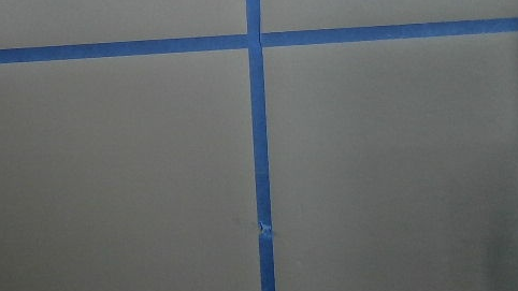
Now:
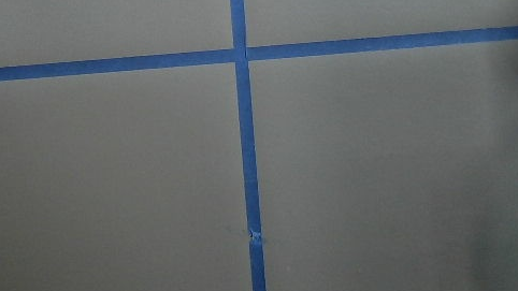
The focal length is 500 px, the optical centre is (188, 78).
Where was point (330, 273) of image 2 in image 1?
[341, 268]
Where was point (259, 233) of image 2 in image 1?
[269, 226]
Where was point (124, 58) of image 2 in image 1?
[132, 42]
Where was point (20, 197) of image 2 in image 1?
[22, 184]
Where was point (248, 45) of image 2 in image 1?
[263, 31]
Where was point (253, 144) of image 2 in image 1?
[265, 134]
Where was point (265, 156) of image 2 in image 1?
[278, 146]
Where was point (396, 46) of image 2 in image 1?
[417, 35]
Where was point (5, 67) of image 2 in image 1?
[8, 48]
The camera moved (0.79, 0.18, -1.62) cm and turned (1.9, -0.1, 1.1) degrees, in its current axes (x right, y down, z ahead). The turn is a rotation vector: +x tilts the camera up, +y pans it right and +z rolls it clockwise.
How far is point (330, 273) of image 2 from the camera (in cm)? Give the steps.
Match in image 1: (341, 268)
Lens distortion: small
Corrected for the turn = (341, 268) rotated by (-1.9, 0.1, -1.1) degrees = (348, 284)
Disparity in x = 348 - 330 = 18 px
Pixels from centre = 348 - 188 = 160 px
Depth = (focal length * move right - pixels from centre * move ahead) / disparity = (500 * 0.79 - 160 * (-1.62)) / 18 = (395 - (-259.2)) / 18 = 654.2 / 18 = 36.3 cm
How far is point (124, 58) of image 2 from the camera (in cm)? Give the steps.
Match in image 1: (132, 42)
Lens distortion: small
Corrected for the turn = (132, 42) rotated by (-1.9, 0.1, -1.1) degrees = (132, 60)
Disparity in x = 132 - 124 = 8 px, too small to triangulate
Depth by eye ~ 36.7 cm
